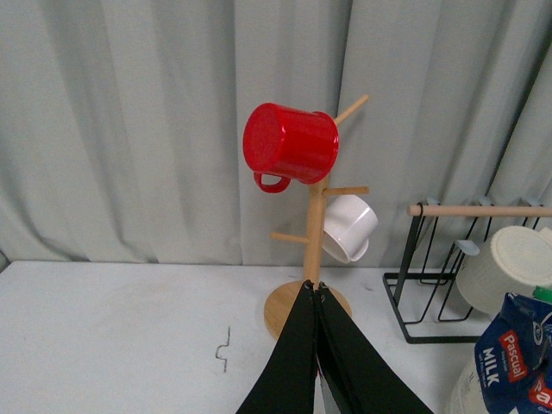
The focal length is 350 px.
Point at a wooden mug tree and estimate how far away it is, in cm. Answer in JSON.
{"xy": [279, 304], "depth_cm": 50.4}
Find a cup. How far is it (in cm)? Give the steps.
Position in the image: (290, 144)
Edge pixels: (243, 142), (334, 159)
Span in pixels = √((334 - 243)² + (159 - 142)²) = 93 px
Physical span ≈ 9.0 cm
Depth = focal length · physical span / span in pixels = 350 · 9.0 / 93 = 33.9 cm
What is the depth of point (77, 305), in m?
0.52
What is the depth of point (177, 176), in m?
0.47
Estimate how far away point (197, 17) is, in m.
0.36
